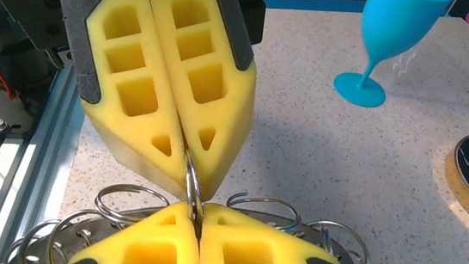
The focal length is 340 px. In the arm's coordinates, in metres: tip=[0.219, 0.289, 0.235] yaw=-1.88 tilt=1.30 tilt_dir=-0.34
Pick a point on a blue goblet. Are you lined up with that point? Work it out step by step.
Blue goblet: at (395, 25)
Where the gripper would land if it went straight down: (200, 222)
Error right in the image ≈ 0.236 m
Error up in the image ≈ 0.292 m
Image right, in the arm's axes = (cos(yaw), sin(yaw)) = (cos(-1.88), sin(-1.88)) = (-0.304, -0.953)
Image up, in the arm's axes = (-sin(yaw), cos(yaw)) = (0.953, -0.304)
Move = error right * image right + error up * image up = 0.236 * (-0.304, -0.953) + 0.292 * (0.953, -0.304) = (0.207, -0.314) m
Target = tip + move = (0.219, 0.289) + (0.207, -0.314) = (0.426, -0.025) m
Length of the move = sqrt(0.207^2 + (-0.314)^2) = 0.376 m
Lined up (within 0.02 m)? 0.376 >= 0.02, so no
